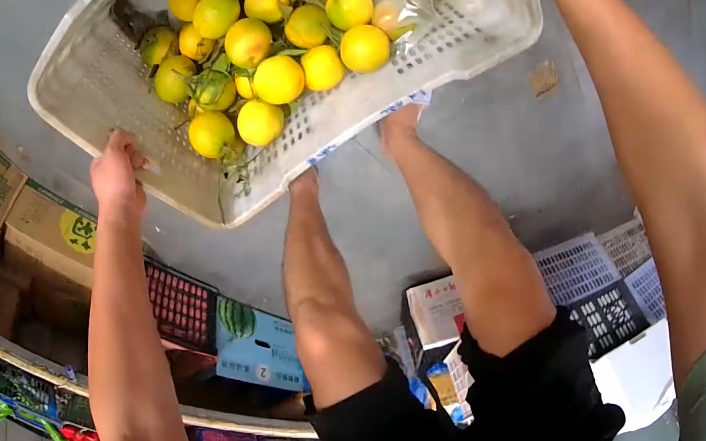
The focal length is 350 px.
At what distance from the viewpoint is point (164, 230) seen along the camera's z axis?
95.9 cm

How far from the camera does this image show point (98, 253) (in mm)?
312

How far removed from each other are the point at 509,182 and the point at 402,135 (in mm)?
502

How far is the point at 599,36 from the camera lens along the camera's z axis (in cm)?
19.8

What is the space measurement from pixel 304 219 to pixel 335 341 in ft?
0.971

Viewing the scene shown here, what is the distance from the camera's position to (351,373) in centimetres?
42.3

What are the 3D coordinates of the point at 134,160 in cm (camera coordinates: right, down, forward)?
(-30.7, -7.8, 42.0)

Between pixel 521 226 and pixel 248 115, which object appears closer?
pixel 248 115

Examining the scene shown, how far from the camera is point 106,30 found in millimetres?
428

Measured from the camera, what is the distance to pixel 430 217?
1.852 ft

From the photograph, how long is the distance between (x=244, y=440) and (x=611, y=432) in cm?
95.9

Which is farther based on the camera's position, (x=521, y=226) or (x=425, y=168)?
(x=521, y=226)

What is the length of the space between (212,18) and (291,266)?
42.0cm

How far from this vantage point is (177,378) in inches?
43.97

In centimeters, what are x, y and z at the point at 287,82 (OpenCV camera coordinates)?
(-9.8, -19.7, 47.8)

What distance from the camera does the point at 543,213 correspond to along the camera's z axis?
3.937 feet

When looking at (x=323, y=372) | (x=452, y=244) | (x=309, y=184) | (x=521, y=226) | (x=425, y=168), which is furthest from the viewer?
(x=521, y=226)

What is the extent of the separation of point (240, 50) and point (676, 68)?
1.703ft

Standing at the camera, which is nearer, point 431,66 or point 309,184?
point 431,66

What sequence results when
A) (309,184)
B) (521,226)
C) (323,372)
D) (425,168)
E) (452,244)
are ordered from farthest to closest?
(521,226)
(309,184)
(425,168)
(452,244)
(323,372)

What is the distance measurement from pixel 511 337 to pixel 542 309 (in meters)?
0.049

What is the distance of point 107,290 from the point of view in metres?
0.293

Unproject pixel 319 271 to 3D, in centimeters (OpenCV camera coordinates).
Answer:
(-5.4, 8.2, 56.9)
